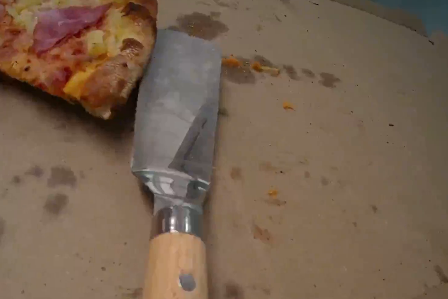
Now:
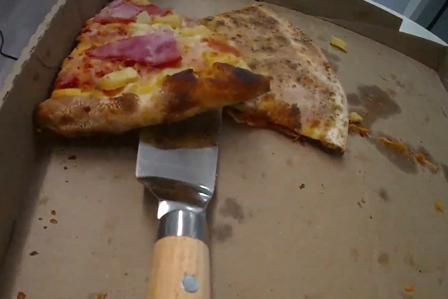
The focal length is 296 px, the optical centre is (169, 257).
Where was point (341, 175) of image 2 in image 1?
hidden
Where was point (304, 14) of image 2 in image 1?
out of view
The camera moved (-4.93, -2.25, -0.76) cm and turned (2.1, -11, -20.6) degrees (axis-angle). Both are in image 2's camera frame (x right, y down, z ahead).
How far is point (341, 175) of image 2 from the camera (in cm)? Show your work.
Same point in image 1: hidden, so can't triangulate
Depth by eye: about 19.4 cm
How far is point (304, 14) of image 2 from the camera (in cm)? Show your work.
Same point in image 1: out of view, so can't triangulate
Depth by eye: about 28.3 cm
